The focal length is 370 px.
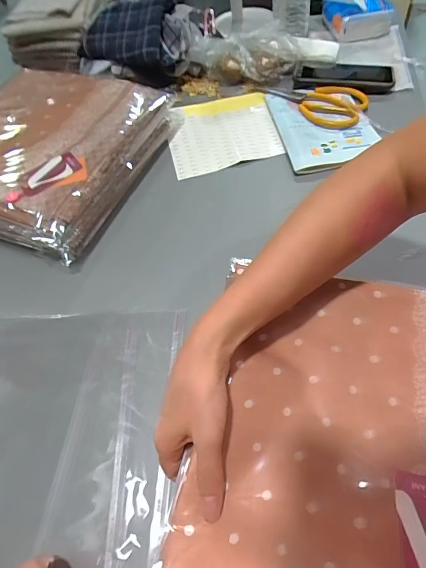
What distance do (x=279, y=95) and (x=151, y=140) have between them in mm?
236

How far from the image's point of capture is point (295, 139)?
569 millimetres

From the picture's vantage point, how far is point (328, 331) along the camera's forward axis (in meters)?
0.36

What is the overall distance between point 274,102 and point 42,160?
0.38 meters

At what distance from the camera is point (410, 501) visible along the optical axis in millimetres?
288

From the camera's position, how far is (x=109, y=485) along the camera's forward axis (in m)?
0.37

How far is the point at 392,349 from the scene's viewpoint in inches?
13.50

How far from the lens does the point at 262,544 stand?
27.8cm

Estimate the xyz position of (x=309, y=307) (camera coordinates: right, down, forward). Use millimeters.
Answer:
(96, 23, 372)

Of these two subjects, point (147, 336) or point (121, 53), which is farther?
point (121, 53)

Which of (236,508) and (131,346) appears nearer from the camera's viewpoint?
(236,508)

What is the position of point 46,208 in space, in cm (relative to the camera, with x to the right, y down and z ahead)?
(-20.6, -9.4, 46.4)

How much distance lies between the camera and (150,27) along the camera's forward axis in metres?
0.63

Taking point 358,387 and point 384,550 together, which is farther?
point 358,387

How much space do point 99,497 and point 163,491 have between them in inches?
2.54

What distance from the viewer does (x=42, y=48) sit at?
2.426 feet

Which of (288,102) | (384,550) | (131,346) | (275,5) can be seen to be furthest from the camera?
(275,5)

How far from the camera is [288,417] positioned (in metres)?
0.33

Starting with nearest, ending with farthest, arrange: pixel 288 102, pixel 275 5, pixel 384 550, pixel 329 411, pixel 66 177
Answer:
pixel 384 550, pixel 329 411, pixel 66 177, pixel 288 102, pixel 275 5

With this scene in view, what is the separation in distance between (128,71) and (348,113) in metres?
0.40

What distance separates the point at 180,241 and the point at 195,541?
1.382ft

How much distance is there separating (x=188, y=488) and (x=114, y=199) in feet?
1.28

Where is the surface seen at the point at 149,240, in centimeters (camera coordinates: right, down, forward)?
(-10.3, -7.2, 61.3)
